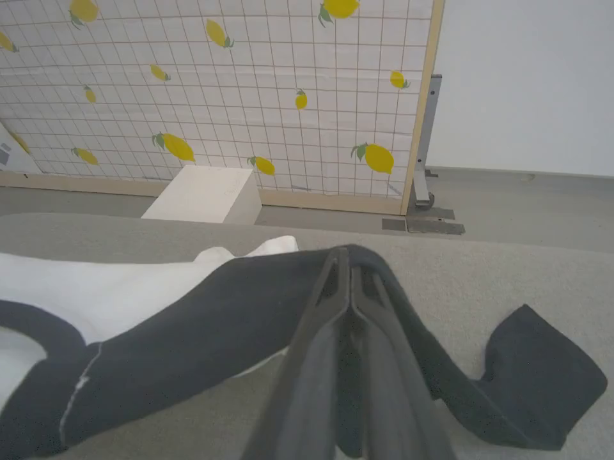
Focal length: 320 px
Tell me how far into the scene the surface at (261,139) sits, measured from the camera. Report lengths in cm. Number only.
89.9

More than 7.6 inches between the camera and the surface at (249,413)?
Yes

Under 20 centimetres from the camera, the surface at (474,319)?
No

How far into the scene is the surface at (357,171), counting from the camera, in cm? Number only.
89.7

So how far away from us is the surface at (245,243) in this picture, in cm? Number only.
43.3

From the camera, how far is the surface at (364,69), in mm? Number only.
709

